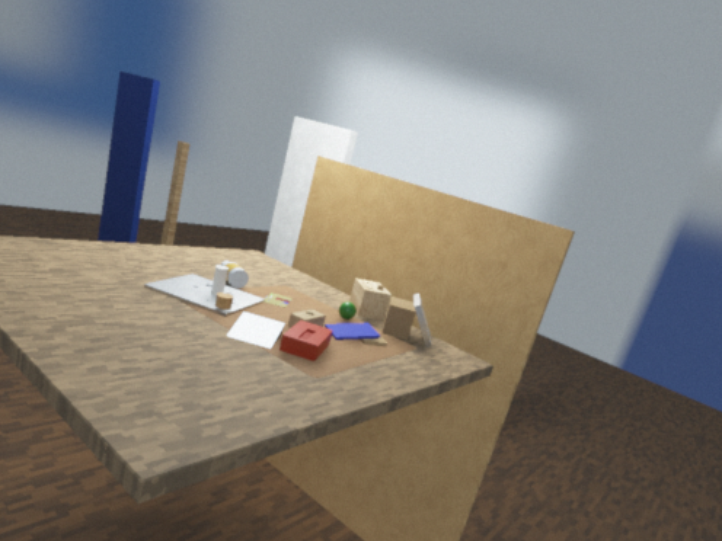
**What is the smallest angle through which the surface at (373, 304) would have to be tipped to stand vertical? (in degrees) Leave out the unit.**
0

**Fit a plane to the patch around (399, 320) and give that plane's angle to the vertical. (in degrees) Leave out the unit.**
0

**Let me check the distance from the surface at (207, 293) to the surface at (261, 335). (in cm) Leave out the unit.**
23

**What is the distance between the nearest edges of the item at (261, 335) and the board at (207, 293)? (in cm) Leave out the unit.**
4

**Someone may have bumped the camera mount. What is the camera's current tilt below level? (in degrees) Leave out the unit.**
11

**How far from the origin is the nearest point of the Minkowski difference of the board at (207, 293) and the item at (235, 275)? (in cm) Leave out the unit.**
2

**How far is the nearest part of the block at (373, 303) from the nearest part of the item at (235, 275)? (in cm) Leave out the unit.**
27

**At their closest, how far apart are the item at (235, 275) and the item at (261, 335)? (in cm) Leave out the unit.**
23

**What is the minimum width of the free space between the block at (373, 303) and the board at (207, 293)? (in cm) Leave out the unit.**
24

